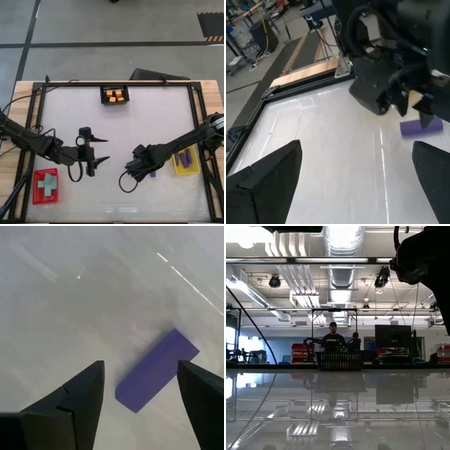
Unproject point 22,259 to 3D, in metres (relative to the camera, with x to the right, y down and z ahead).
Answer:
(-0.065, -0.057, 0.151)

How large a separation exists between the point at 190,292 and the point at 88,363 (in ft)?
0.335

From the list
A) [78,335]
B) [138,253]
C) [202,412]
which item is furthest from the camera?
[78,335]

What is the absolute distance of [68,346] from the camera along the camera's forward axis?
172 millimetres

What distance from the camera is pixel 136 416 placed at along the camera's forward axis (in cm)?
19.2

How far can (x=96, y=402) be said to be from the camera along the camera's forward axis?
0.084 m

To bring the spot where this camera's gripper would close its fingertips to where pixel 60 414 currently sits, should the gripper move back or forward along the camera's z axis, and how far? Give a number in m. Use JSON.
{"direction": "back", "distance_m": 0.053}

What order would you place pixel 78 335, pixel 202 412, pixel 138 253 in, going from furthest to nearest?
1. pixel 78 335
2. pixel 138 253
3. pixel 202 412

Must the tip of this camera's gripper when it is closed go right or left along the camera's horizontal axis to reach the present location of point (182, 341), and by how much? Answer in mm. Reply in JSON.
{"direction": "right", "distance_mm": 35}

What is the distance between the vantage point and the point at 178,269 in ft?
0.493

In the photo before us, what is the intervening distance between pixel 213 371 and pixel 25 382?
0.168 meters

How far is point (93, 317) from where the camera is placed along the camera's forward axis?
0.163m

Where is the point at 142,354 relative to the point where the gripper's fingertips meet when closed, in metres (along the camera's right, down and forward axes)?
(0.008, -0.003, 0.064)

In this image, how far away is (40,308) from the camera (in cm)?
16.2

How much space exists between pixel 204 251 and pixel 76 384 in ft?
0.446

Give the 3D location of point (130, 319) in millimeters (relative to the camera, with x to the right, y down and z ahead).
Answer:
(15, -15, 163)

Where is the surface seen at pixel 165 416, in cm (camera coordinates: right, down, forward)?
(5.2, 7.6, 19.2)

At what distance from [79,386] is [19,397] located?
0.453ft

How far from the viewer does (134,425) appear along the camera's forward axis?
0.644 ft

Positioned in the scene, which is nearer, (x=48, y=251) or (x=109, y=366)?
(x=48, y=251)

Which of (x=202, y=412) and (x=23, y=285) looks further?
(x=23, y=285)

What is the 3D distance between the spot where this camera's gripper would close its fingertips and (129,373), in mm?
72

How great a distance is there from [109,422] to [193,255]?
164mm

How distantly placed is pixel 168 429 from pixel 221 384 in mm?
144

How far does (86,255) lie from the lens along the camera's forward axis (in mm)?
149

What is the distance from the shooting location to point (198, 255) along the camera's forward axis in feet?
0.481
